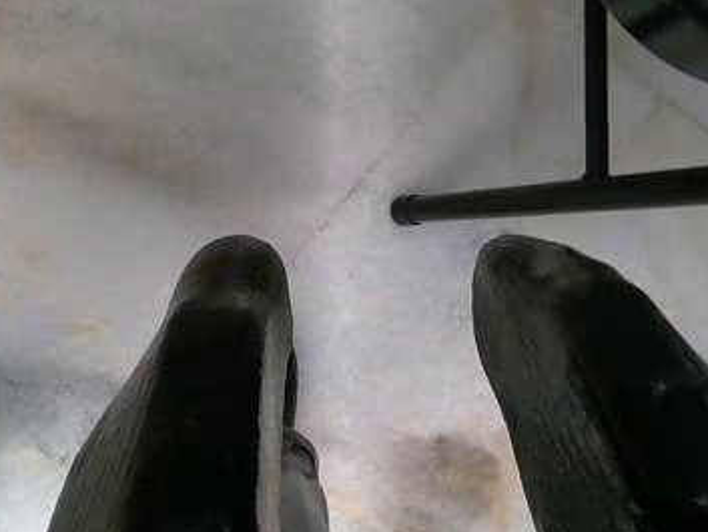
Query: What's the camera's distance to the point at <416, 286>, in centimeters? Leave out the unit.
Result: 67
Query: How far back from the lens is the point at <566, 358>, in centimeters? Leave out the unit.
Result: 7
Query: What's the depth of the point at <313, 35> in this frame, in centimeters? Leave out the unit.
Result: 65
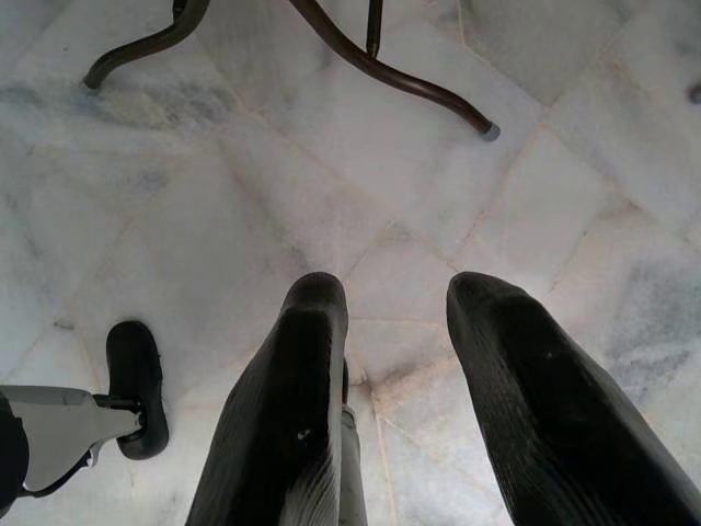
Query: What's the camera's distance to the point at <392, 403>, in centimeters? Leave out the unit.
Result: 66
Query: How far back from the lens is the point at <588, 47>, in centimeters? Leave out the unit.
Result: 72
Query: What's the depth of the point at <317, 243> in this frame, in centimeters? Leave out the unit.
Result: 68
